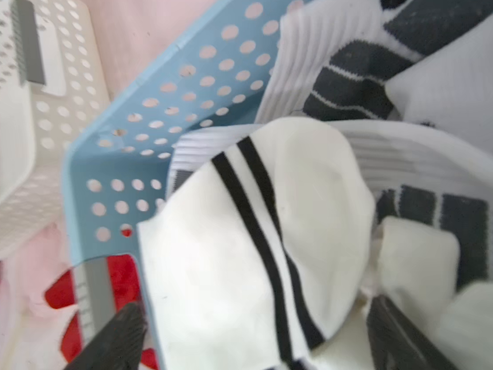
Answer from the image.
Q: How far is the white sock near column 259, row 257 displaced sideways from the gripper fingers?
A: right: 2 mm
Q: How deep is the white sock near column 259, row 257 relative to the fingertips, in the gripper's pointing direction?
A: about 21 mm
Q: How much up or down, in gripper terms, separates the jaws' aim from the white sock near column 259, row 257?
A: up: 3 mm
